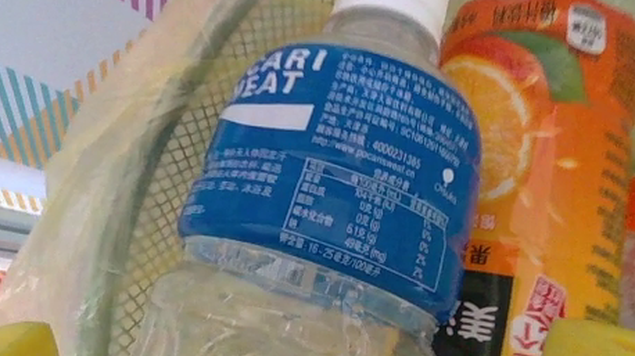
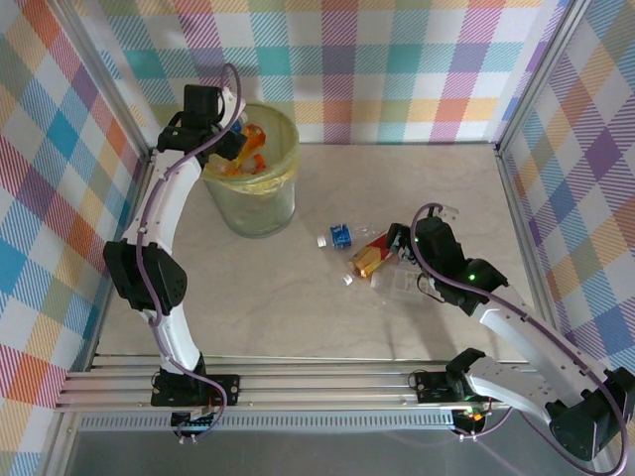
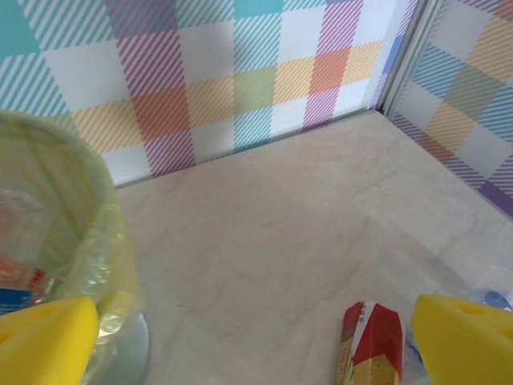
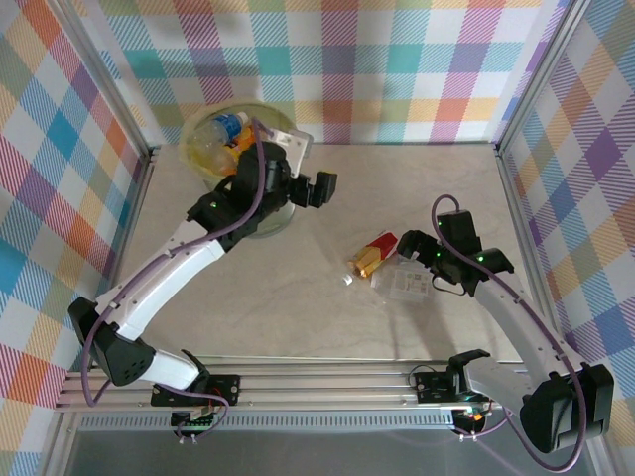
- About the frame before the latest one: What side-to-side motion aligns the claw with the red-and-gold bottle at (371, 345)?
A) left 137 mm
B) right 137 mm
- B
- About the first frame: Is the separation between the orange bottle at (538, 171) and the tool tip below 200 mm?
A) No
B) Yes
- B
